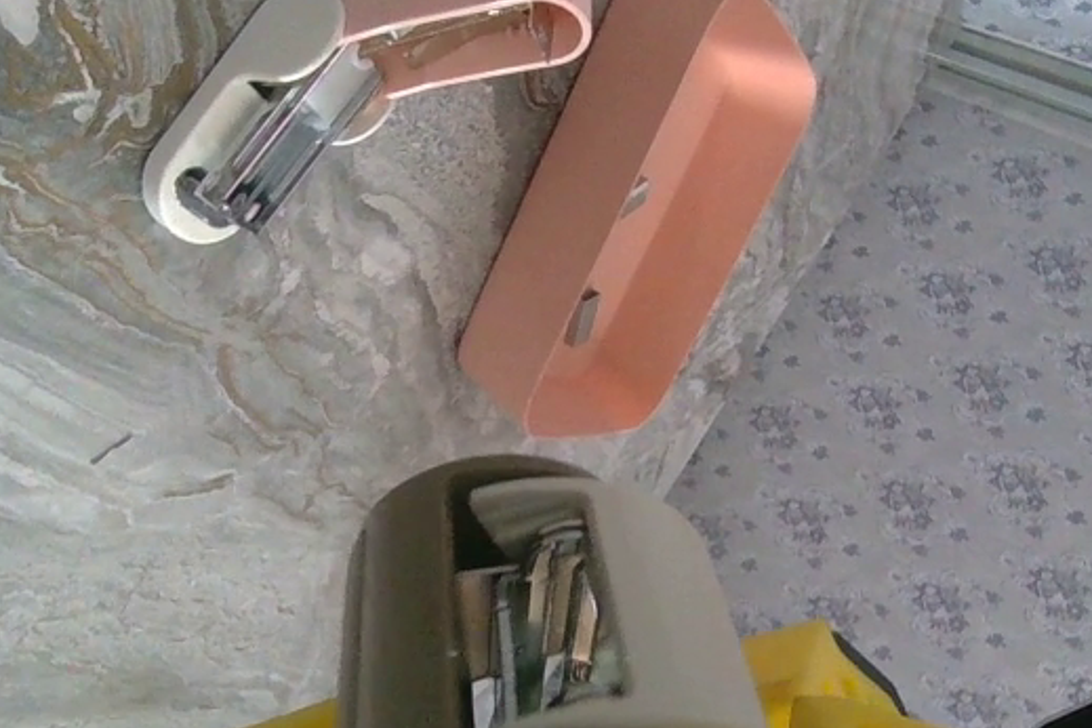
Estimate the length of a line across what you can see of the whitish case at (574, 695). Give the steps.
Real span ~ 3.7 cm
Opposite edges: (339, 695), (756, 695)
Span in the image = 756 - 339 = 417 px
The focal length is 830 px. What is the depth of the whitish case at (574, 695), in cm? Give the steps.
Depth = focal length * real span / span in the image = 830 * 3.7 / 417 = 7.4 cm
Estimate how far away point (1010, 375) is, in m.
0.67
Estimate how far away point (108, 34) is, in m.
0.17
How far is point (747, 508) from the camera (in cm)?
72.2
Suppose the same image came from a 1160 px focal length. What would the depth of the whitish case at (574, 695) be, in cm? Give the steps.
Depth = focal length * real span / span in the image = 1160 * 3.7 / 417 = 10.3 cm
